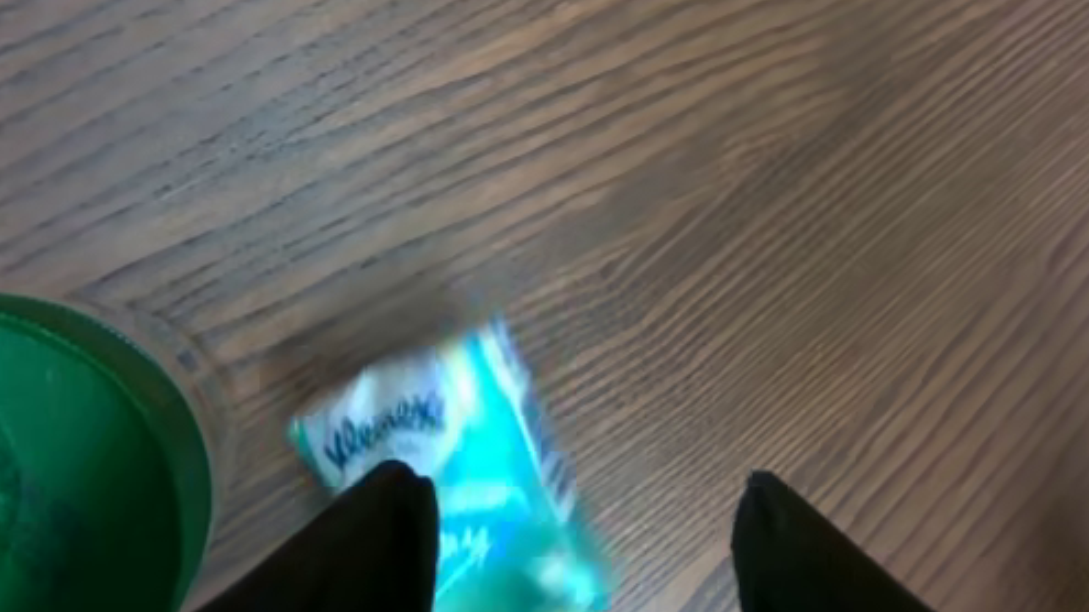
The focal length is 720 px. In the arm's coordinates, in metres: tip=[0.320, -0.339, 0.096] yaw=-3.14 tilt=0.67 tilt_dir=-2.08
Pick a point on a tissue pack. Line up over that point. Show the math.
Tissue pack: at (456, 494)
Going straight down, the gripper lands at: (441, 420)
Offset right in the picture ~ 0.003 m
Offset up in the picture ~ -0.018 m
Picture right, in the arm's axes = (cos(yaw), sin(yaw)) = (cos(-3.14), sin(-3.14)) = (-1.000, -0.002)
Picture up, in the arm's axes = (-sin(yaw), cos(yaw)) = (0.002, -1.000)
Move = offset right * picture right + offset up * picture up = 0.003 * (-1.000, -0.002) + (-0.018) * (0.002, -1.000) = (-0.003, 0.018) m
Target = tip + move = (0.320, -0.339) + (-0.003, 0.018) = (0.317, -0.321) m
Length of the move = sqrt((-0.003)**2 + 0.018**2) = 0.018 m
Already lined up (within 0.02 m)? 0.018 < 0.02, so yes
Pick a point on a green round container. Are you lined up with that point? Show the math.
Green round container: at (5, 481)
Going straight down, the gripper lands at: (441, 420)
Offset right in the picture ~ -0.068 m
Offset up in the picture ~ 0.003 m
Picture right, in the arm's axes = (cos(yaw), sin(yaw)) = (cos(-3.14), sin(-3.14)) = (-1.000, -0.002)
Picture up, in the arm's axes = (-sin(yaw), cos(yaw)) = (0.002, -1.000)
Move = offset right * picture right + offset up * picture up = -0.068 * (-1.000, -0.002) + 0.003 * (0.002, -1.000) = (0.068, -0.003) m
Target = tip + move = (0.320, -0.339) + (0.068, -0.003) = (0.388, -0.342) m
Length of the move = sqrt(0.068**2 + (-0.003)**2) = 0.068 m
Lined up (within 0.02 m)? 0.068 >= 0.02, so no
